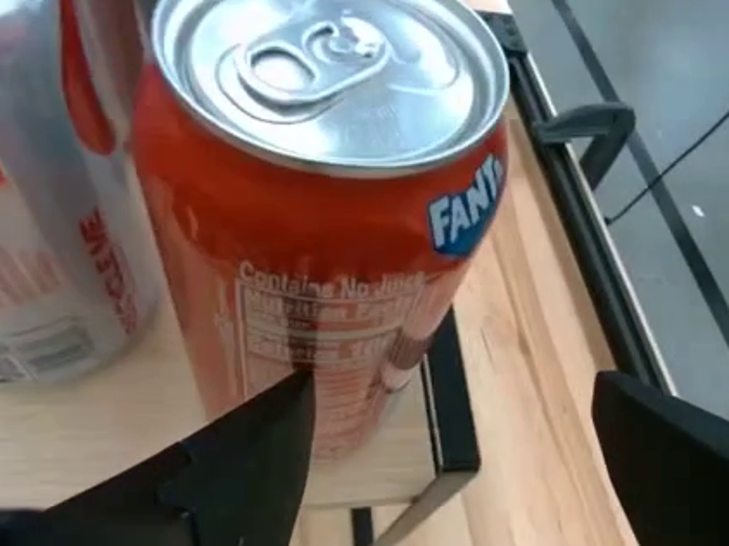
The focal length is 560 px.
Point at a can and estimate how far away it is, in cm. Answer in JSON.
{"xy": [322, 156], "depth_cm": 7.5}
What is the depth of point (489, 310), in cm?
40.0
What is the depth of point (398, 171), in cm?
7.7
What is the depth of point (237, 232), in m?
0.082
